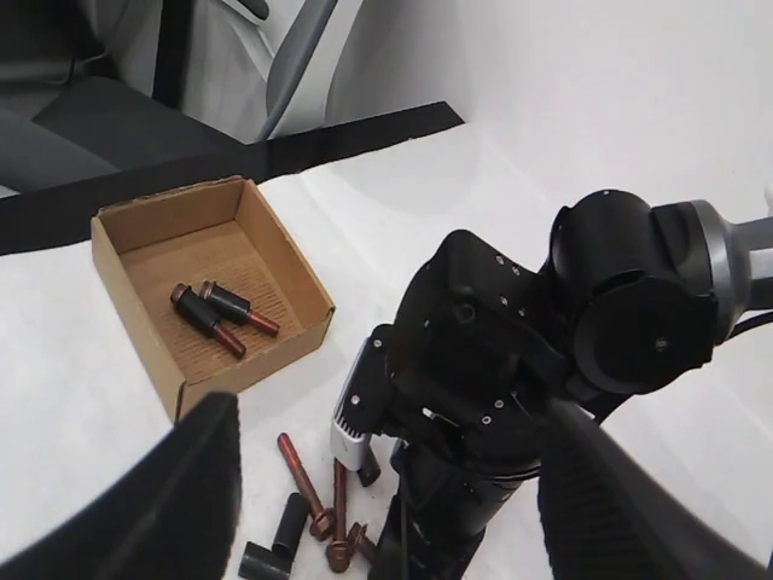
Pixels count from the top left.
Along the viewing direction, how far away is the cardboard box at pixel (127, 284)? about 40.9 centimeters
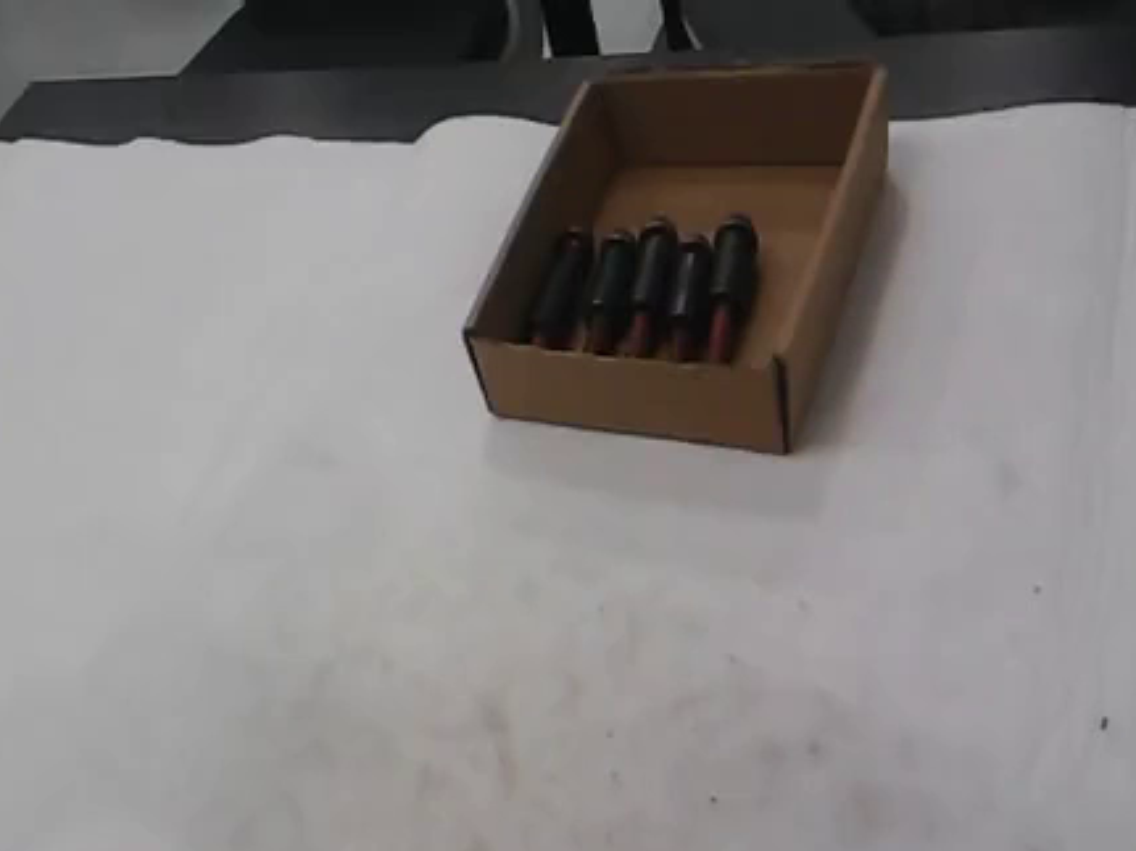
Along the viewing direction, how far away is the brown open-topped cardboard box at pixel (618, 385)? about 46.6 centimeters
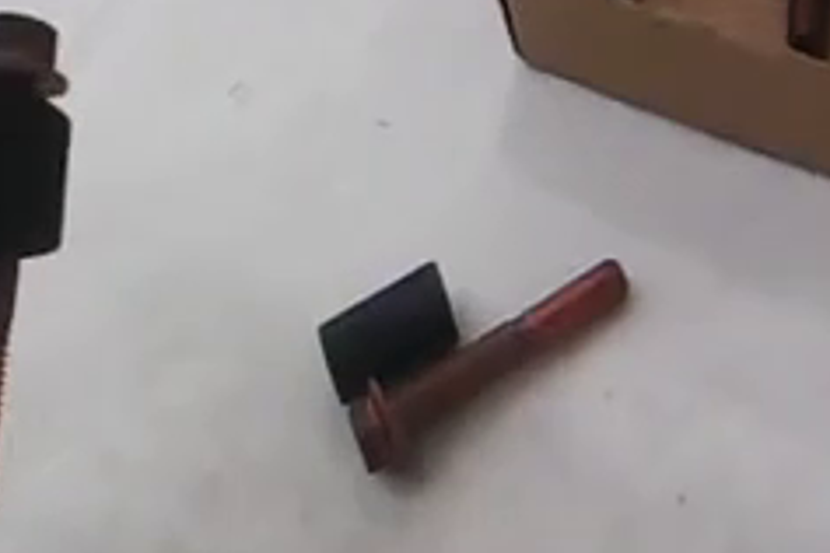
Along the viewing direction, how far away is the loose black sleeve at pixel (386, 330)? about 37.1 centimeters
